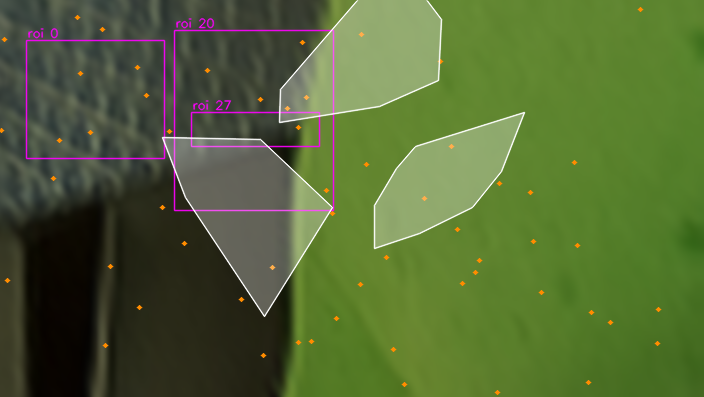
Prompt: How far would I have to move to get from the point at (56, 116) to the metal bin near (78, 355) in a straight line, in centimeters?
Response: 47.7

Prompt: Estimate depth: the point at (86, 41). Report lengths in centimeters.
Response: 73.6

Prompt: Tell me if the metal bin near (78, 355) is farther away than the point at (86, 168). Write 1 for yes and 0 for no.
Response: 0

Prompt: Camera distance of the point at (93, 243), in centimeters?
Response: 38.7

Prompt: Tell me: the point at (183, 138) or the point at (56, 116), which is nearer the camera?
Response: point at (183, 138)

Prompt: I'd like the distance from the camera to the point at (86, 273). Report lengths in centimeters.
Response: 38.2

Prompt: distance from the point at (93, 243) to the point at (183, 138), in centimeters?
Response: 28.7

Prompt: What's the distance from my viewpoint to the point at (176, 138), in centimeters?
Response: 66.6

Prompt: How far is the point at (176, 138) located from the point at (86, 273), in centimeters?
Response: 30.2

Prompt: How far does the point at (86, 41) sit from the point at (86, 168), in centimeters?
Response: 13.9

